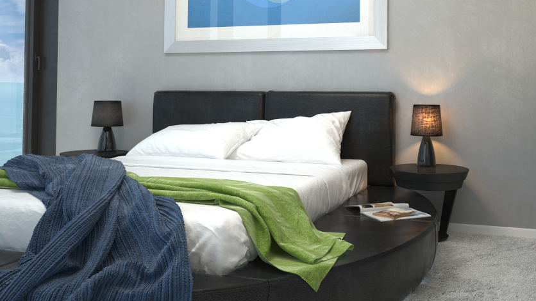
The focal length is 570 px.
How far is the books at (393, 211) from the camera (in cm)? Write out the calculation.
Edges: (345, 206), (430, 215)
Actual span ≈ 45.4 cm
Apparent span = √((430 − 345)² + (215 − 206)²) = 85 px
Distance from the camera = focal length × actual span / apparent span = 570 × 45.4 / 85 = 304.4 cm
